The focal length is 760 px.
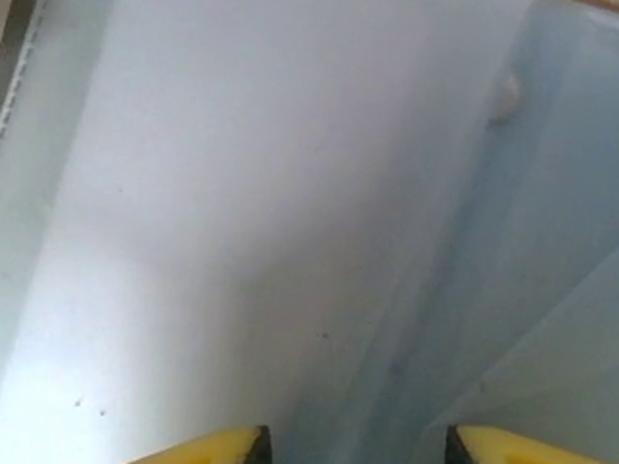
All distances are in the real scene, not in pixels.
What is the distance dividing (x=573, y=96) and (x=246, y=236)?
0.042 m

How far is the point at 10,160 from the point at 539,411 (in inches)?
2.89

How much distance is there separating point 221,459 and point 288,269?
2.2 centimetres

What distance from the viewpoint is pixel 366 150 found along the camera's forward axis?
87 mm

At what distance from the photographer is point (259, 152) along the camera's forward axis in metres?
0.089

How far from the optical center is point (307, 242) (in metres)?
0.090

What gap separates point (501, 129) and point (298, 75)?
0.024 metres

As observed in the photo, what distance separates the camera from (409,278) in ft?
0.299

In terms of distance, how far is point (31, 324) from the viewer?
100mm

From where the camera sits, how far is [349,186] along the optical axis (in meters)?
0.088

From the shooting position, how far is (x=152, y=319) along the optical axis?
0.096 metres

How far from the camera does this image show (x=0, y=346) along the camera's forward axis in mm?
101

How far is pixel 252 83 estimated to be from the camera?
88mm

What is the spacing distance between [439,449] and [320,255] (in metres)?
0.030

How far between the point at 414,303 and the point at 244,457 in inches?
1.06

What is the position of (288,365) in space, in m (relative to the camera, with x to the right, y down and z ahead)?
(-0.002, 0.016, 0.094)

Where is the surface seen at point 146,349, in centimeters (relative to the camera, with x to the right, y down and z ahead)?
(-2.0, 1.4, 9.6)

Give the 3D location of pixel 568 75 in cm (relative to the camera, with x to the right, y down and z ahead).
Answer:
(3.0, -1.8, 8.5)
